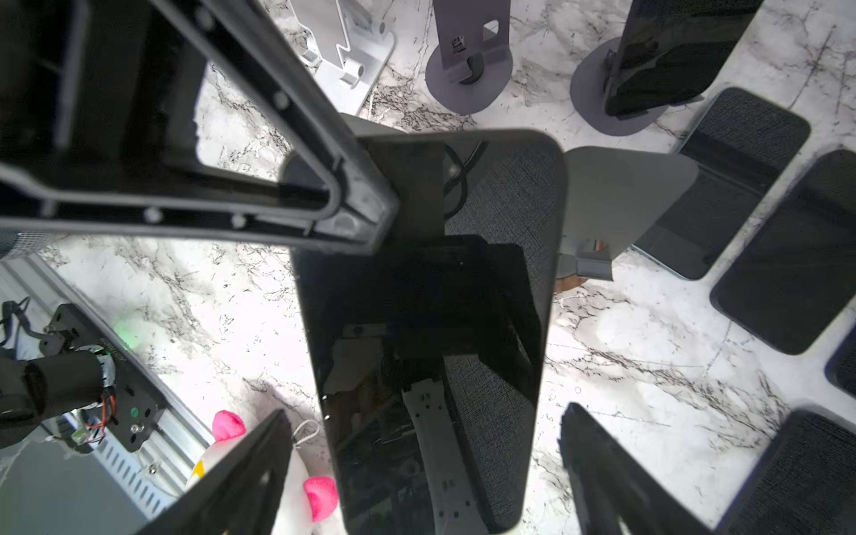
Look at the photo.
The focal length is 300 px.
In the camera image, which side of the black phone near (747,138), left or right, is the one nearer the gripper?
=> left
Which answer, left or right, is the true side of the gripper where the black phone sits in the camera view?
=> right
